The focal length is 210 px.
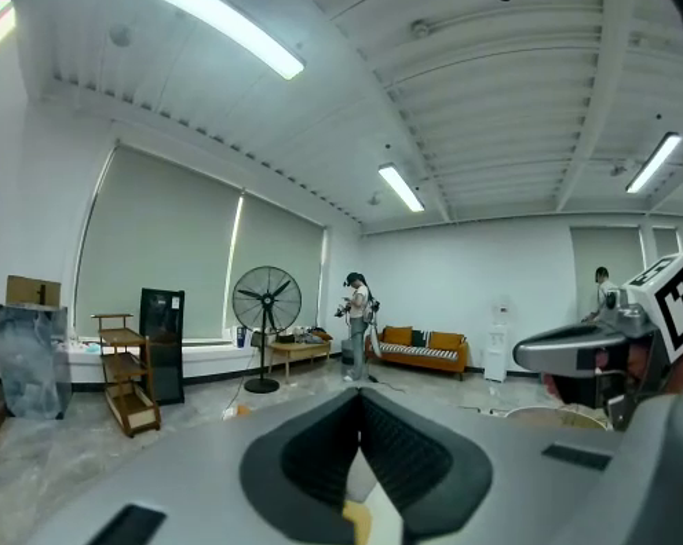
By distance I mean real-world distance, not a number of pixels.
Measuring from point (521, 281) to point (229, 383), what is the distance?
4.562 m

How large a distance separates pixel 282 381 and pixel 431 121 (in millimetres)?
3469

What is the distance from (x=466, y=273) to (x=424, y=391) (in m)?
2.206

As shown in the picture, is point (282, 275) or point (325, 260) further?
point (325, 260)

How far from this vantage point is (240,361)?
8.089 ft

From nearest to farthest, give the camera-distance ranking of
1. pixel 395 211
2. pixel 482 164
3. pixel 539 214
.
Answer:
1. pixel 482 164
2. pixel 539 214
3. pixel 395 211

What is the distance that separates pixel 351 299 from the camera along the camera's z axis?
9.355 ft

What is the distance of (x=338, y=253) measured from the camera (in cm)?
416.3

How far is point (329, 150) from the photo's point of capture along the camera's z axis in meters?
2.429

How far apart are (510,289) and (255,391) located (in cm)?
401.6

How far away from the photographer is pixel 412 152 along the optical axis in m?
2.039

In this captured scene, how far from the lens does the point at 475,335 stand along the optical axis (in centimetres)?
304.3

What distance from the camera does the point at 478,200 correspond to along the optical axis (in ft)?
9.941

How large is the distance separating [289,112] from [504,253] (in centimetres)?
376.3

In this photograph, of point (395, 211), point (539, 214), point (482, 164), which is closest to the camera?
point (482, 164)

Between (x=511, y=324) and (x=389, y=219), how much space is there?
309.5 centimetres

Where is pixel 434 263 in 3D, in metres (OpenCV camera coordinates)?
(1.766, -0.187, 3.732)

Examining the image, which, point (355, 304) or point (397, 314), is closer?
point (355, 304)

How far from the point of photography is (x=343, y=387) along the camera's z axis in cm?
240.8

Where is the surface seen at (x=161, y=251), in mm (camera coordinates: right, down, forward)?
(-2066, -276, 1996)

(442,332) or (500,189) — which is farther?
(442,332)

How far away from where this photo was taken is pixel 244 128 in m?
2.060

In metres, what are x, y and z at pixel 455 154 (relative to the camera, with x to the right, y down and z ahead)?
(1.357, -1.464, 2.162)
